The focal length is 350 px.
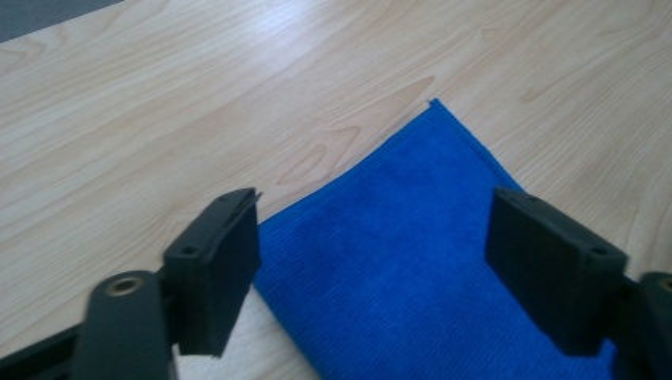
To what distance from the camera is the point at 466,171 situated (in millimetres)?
197

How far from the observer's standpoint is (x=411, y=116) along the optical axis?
219mm

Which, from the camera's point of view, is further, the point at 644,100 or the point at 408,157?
the point at 644,100

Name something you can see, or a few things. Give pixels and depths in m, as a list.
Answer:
- cloth (412,238): 0.177 m

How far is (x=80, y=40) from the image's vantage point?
223 mm

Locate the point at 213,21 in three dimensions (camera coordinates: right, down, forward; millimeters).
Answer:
(-88, -120, 243)

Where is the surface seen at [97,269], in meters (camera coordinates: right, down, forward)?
(-0.110, 0.037, 0.158)

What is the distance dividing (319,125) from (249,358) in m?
0.130

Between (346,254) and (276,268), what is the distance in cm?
3.4

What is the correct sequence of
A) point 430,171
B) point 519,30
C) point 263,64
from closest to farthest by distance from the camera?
point 430,171, point 263,64, point 519,30

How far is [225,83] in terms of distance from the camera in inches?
8.57

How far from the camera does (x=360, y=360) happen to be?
148mm

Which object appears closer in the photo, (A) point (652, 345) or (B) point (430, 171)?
(A) point (652, 345)

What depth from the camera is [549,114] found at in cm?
23.1

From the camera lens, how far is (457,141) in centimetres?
20.3

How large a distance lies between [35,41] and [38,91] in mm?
44

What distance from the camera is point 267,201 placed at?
0.597 feet
